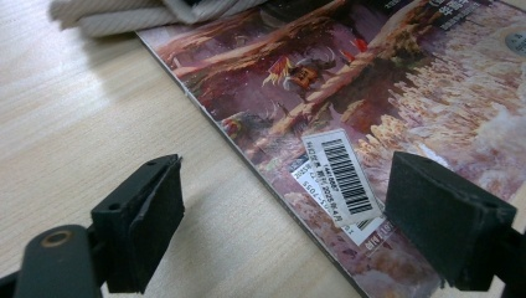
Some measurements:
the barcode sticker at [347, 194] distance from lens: 10.3 centimetres
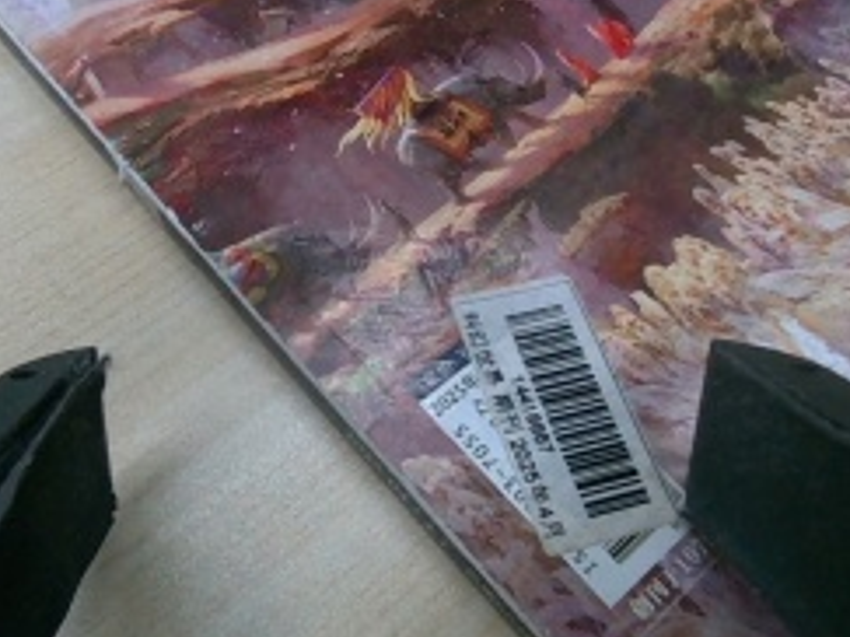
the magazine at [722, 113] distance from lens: 13.5 centimetres
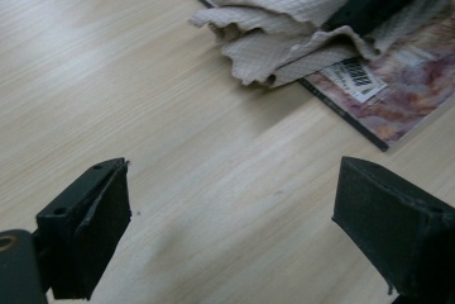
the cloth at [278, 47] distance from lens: 15.3 centimetres
